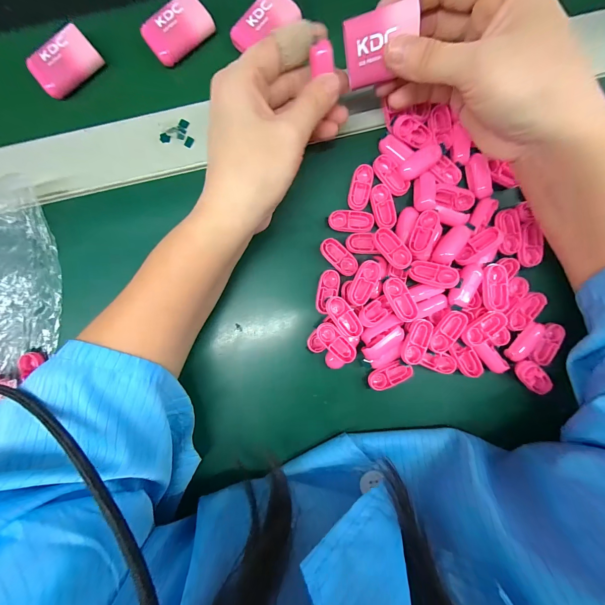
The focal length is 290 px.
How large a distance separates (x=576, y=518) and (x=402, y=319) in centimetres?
13.4

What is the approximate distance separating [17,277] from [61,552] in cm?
19.9

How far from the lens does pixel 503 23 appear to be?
0.150 meters

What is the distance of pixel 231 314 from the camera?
0.853ft

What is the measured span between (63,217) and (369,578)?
0.322 metres

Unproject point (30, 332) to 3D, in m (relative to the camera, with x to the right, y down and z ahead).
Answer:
(-0.215, 0.024, 0.228)

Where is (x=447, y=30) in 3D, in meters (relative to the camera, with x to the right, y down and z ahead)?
(0.090, -0.169, 0.179)

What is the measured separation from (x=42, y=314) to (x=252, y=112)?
223 mm

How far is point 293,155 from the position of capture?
167 mm

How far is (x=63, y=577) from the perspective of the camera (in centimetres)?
12.2

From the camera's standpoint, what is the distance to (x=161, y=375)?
179 millimetres

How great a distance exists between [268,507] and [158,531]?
6.6 cm

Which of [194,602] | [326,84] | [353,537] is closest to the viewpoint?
[194,602]

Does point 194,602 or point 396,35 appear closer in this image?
point 194,602

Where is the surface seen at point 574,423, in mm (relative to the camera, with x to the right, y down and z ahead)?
(181, 81, 192)

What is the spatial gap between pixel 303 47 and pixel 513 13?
11.1cm

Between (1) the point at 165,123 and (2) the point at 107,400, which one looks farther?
(1) the point at 165,123

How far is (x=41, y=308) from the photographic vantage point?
22.9 centimetres

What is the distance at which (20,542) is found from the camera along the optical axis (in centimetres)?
12.6

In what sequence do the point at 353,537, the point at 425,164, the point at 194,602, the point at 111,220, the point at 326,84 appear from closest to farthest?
the point at 194,602 < the point at 353,537 < the point at 326,84 < the point at 425,164 < the point at 111,220

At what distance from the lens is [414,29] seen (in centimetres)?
16.5

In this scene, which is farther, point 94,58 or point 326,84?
point 94,58

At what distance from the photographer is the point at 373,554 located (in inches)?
5.88
